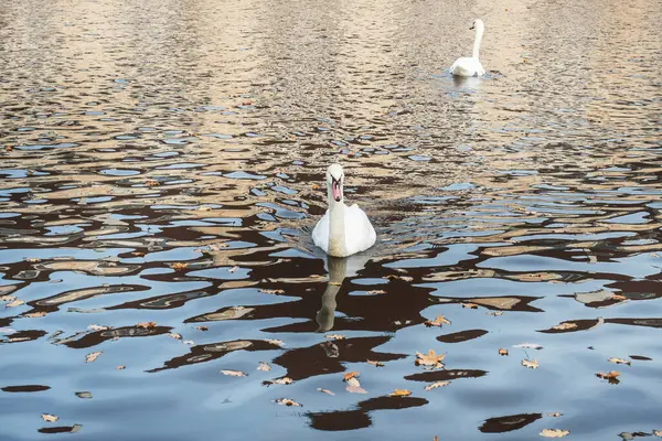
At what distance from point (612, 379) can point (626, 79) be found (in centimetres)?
2213

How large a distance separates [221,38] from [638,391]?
32334 millimetres

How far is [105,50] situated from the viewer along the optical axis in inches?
1324

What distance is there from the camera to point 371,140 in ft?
65.4

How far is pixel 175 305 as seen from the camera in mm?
10328

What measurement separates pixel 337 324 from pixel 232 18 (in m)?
39.9

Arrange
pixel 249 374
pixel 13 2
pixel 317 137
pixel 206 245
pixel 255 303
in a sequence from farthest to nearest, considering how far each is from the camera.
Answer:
pixel 13 2 > pixel 317 137 > pixel 206 245 > pixel 255 303 > pixel 249 374

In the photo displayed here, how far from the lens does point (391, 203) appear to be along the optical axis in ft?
48.8

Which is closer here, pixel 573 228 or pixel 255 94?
pixel 573 228

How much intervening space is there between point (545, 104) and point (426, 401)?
17456 mm

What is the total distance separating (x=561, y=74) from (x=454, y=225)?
1780cm

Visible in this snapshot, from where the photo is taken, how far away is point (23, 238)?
1247 centimetres

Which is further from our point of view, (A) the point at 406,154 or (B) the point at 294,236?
(A) the point at 406,154

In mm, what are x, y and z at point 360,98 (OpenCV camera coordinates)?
(773, -3222, 25188)

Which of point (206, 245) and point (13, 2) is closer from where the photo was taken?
point (206, 245)

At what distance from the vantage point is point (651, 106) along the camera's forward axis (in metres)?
24.4

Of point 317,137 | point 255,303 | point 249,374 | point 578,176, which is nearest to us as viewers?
point 249,374

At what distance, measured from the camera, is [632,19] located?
50.4 meters

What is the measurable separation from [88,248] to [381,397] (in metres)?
5.26

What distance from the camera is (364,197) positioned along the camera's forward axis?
15.3 metres

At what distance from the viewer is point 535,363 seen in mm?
9047

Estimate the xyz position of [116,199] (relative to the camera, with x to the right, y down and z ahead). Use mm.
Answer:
(-3291, -330, 14617)

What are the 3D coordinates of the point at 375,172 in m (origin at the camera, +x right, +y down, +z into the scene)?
(0.80, -0.86, 17.00)
